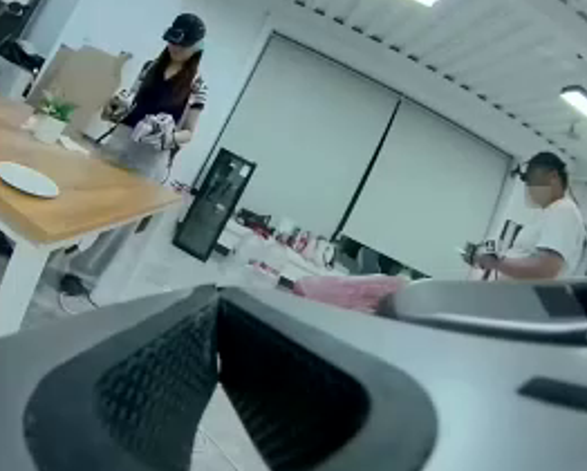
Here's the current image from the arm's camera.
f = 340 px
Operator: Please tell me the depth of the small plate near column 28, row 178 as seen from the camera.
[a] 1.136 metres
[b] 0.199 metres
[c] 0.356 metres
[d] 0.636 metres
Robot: d
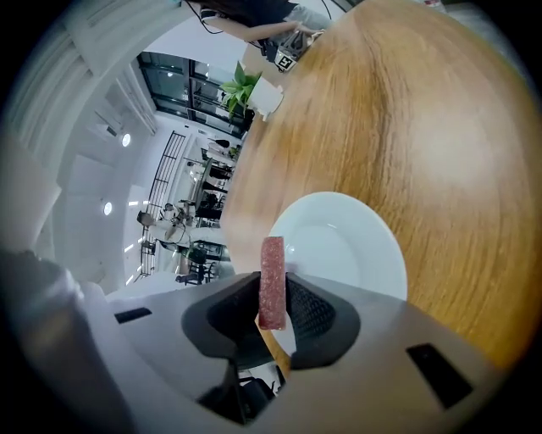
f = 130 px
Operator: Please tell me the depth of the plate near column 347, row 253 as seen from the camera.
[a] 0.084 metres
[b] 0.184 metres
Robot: a
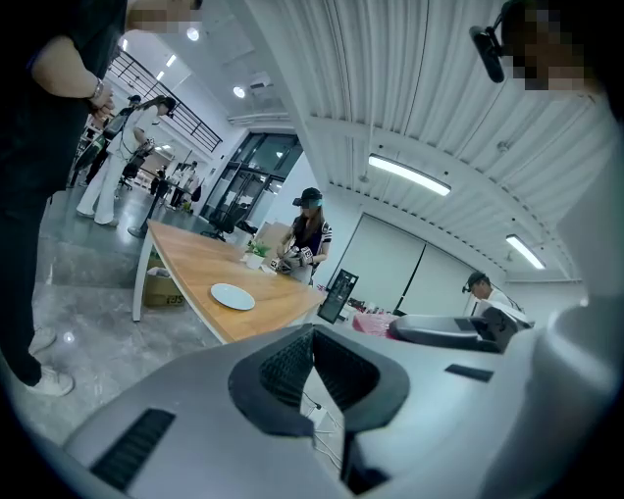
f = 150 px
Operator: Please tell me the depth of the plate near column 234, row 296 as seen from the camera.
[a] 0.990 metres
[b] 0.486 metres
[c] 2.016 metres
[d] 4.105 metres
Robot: b
